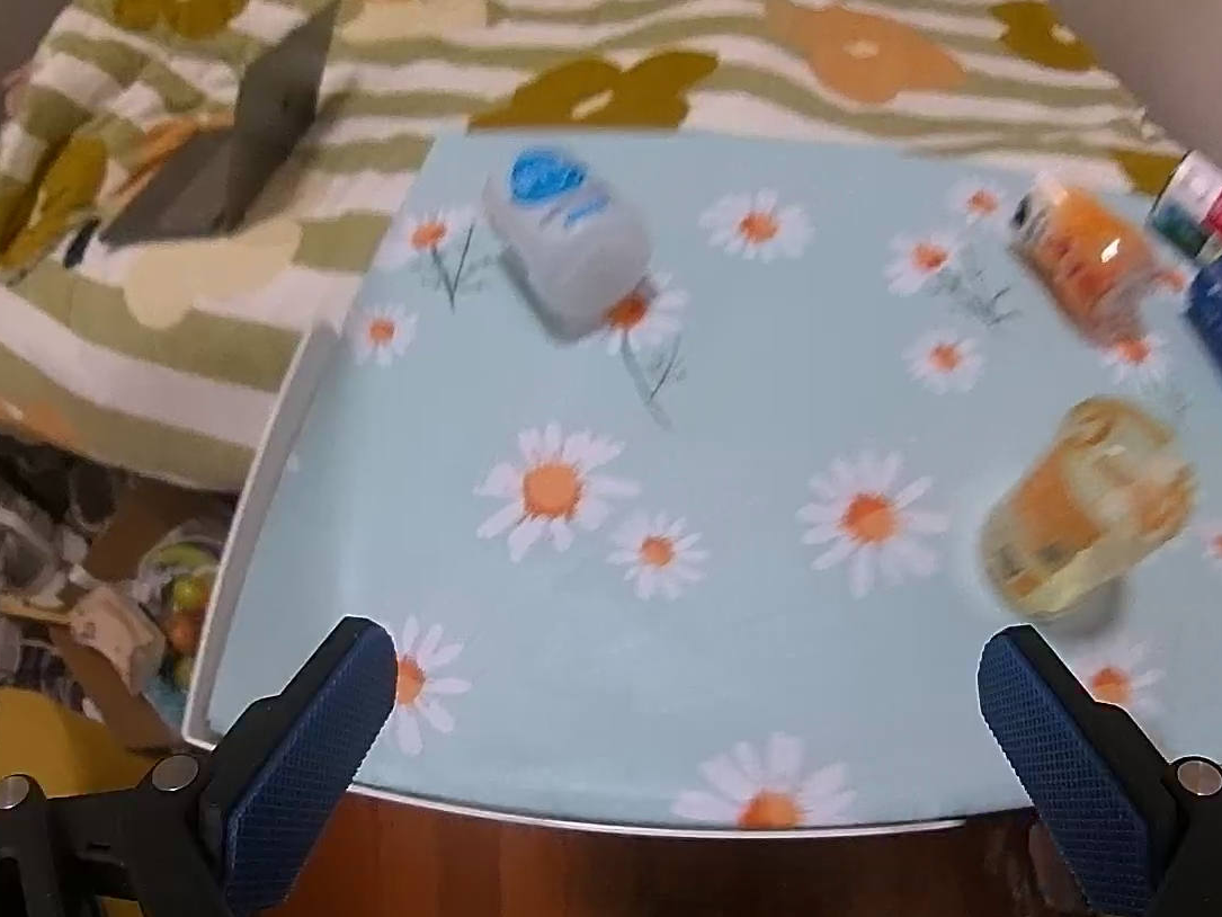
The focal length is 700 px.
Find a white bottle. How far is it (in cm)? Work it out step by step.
Position in the image: (580, 249)
Opposite edges: (514, 266), (625, 202)
Size in the image = √((625 − 514)² + (266 − 202)²) = 128 px
Actual size ≈ 5.9 cm
Distance = focal length × actual size / size in the image = 700 × 5.9 / 128 = 32.3 cm
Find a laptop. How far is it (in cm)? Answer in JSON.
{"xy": [211, 183], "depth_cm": 69.1}
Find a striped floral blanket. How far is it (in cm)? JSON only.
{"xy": [148, 356], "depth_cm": 59.7}
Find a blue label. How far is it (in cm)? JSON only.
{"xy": [542, 172], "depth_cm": 30.9}
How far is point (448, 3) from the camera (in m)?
0.913
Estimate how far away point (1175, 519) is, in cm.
20.5
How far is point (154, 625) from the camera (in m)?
0.705
